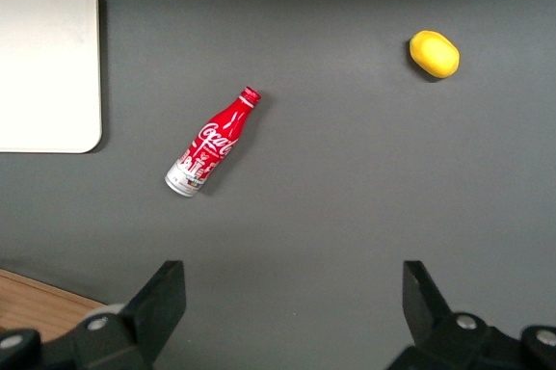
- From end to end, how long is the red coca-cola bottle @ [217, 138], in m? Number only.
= 0.199
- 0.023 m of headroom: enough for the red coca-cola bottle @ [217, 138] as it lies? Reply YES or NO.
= NO
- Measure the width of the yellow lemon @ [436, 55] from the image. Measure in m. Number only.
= 0.053
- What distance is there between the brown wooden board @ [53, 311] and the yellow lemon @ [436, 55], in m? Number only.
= 0.698
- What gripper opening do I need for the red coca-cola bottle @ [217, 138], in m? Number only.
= 0.052
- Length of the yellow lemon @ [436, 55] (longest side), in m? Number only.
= 0.080
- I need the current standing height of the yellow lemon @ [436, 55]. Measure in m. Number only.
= 0.043
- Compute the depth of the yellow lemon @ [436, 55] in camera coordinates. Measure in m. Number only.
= 0.547
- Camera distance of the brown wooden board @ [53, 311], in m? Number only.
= 0.562
